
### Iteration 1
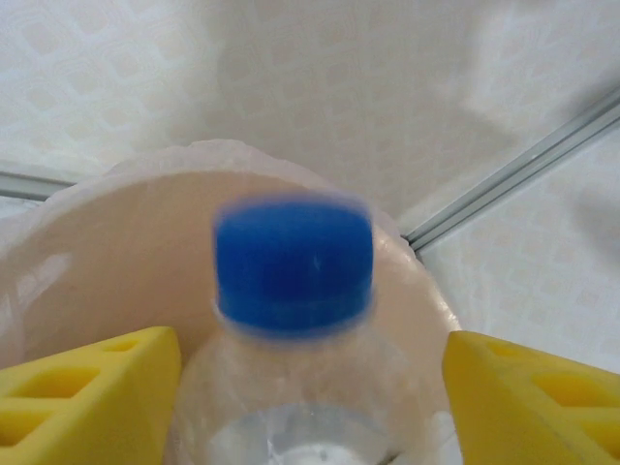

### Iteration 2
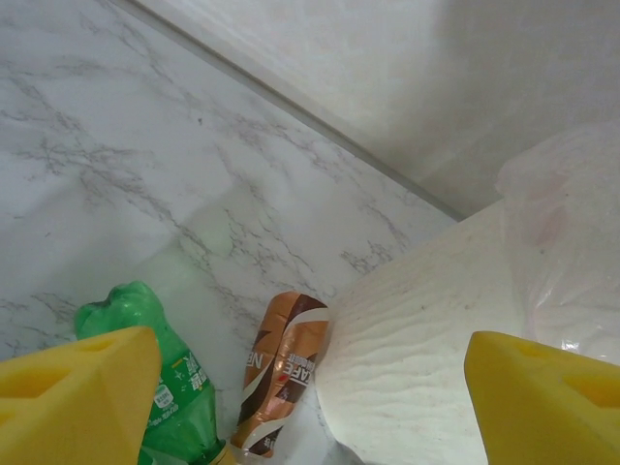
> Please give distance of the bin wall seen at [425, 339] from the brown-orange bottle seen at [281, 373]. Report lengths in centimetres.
12.4 cm.
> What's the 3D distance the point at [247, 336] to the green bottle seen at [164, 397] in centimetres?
11.8 cm.
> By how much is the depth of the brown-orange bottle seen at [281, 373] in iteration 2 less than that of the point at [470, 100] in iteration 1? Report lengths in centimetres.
14.8 cm.
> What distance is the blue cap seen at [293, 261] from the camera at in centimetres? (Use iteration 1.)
7.7 cm.
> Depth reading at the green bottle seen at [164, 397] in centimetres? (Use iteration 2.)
25.7 cm.
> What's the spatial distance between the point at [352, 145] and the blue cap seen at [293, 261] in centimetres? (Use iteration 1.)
44.4 cm.
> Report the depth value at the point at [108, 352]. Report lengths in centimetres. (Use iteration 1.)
7.8 cm.
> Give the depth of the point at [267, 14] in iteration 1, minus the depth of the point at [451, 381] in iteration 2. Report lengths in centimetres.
8.7 cm.
